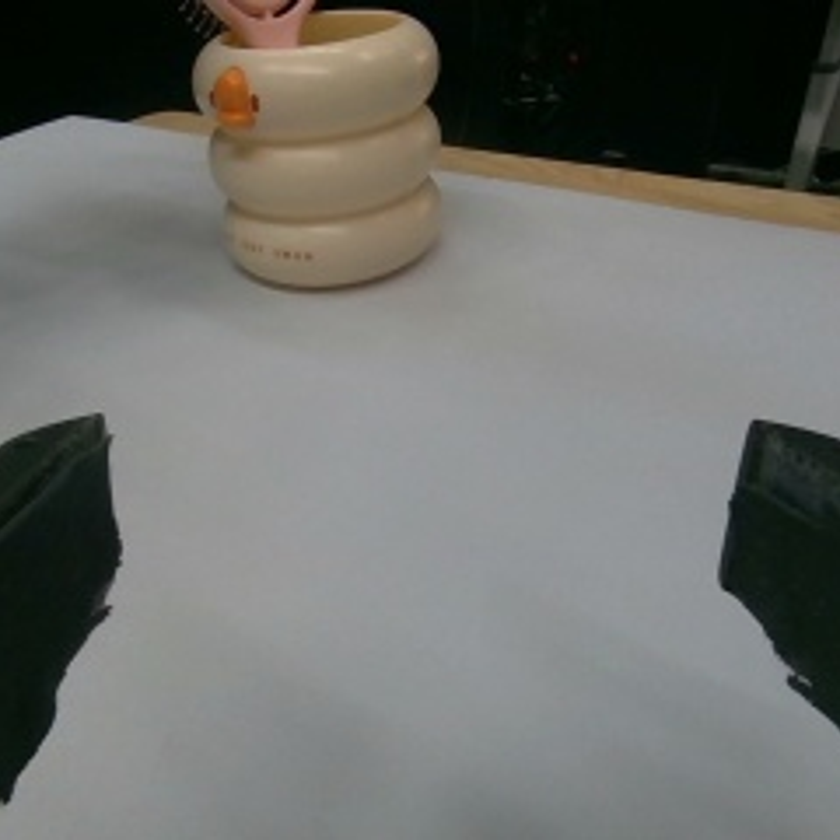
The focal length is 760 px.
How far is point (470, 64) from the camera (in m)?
1.582
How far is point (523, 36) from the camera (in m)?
1.636
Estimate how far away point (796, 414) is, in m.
0.238
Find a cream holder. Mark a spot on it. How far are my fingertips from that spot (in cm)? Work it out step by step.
Where the fingertips would meet: at (402, 463), depth ≈ 11.2 cm
Cream holder: at (323, 145), depth ≈ 29.9 cm
Forward = object depth − fingertip depth = 29.9 − 11.2 = 18.7 cm
Right of the fingertips ≈ -1.6 cm
Down from the fingertips ≈ -11.4 cm
Total distance = √(forward² + right² + down²) = √(18.7² + (-1.6)² + (-11.4)²) = 22.0 cm
